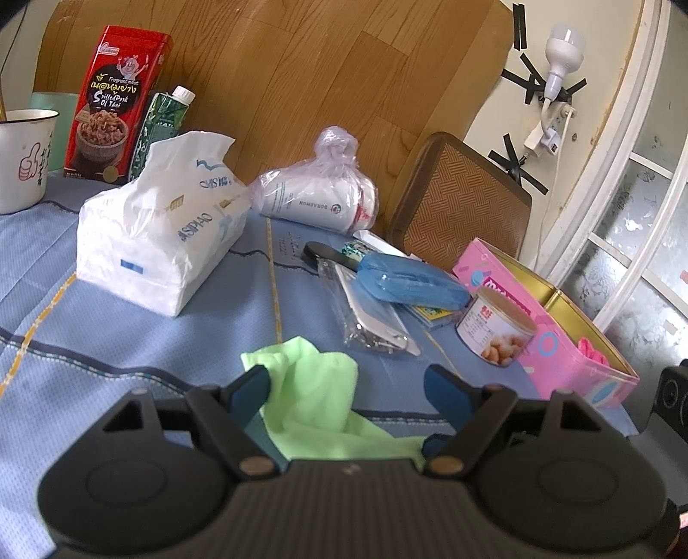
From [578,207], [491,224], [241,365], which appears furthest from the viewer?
[578,207]

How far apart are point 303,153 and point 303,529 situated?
51.0cm

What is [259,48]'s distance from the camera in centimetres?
34.9

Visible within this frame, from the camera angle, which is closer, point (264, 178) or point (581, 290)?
point (264, 178)

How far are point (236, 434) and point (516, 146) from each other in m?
0.724

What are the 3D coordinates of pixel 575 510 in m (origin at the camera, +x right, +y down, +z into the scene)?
(0.042, 0.040, 0.038)

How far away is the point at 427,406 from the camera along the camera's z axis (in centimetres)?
21.8

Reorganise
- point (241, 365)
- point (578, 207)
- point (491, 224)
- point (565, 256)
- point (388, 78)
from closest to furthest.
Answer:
point (241, 365)
point (388, 78)
point (491, 224)
point (578, 207)
point (565, 256)

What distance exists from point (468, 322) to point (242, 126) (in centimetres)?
41.8

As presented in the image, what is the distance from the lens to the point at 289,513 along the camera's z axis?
0.045 m

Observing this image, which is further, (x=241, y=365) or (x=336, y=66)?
(x=336, y=66)

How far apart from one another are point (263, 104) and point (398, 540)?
510 mm

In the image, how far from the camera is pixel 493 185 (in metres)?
0.574

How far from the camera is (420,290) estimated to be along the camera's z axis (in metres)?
0.319

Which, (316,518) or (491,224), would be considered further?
(491,224)

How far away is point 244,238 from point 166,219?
15.9cm

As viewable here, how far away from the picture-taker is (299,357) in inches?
6.82

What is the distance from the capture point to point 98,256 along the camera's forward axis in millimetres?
150

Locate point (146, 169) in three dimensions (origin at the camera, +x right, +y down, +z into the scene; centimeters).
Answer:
(-11.3, -6.9, 14.1)

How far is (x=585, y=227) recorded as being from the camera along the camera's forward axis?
69.2 cm

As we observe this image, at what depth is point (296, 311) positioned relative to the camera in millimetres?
247

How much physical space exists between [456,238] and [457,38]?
385 millimetres

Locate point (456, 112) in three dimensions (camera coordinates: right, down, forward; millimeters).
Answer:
(193, -333, 492)
